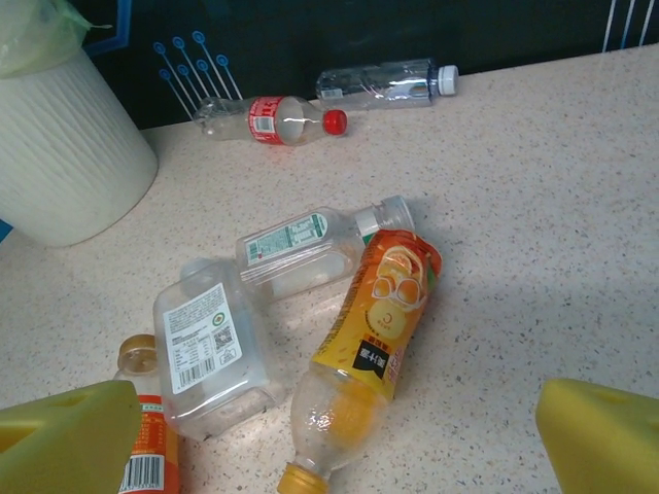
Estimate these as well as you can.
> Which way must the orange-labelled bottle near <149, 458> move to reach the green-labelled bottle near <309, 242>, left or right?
Right
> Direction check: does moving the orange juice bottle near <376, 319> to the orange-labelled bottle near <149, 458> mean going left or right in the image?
Left
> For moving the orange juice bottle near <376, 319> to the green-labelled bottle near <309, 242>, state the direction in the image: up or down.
Up
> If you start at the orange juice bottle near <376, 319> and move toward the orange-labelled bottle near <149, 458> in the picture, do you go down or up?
Down
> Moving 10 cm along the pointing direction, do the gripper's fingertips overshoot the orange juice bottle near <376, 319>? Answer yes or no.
No
